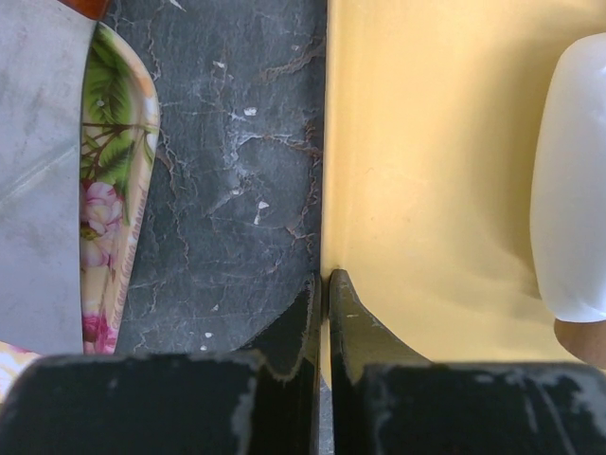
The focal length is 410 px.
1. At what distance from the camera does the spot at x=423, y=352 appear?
168 millimeters
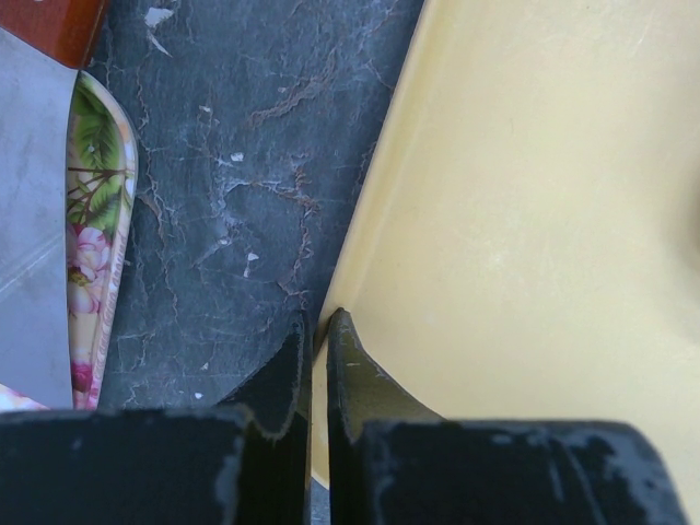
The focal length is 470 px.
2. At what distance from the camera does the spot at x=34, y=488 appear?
30 millimeters
